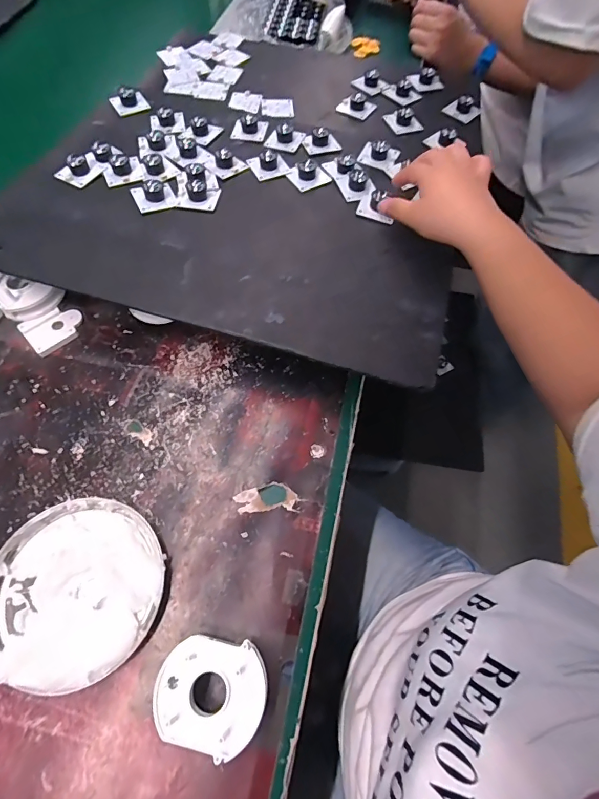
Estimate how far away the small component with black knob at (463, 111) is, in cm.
56.3
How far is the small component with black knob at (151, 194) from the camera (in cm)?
42.6
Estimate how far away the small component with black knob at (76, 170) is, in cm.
44.3
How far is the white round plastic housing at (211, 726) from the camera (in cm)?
26.9
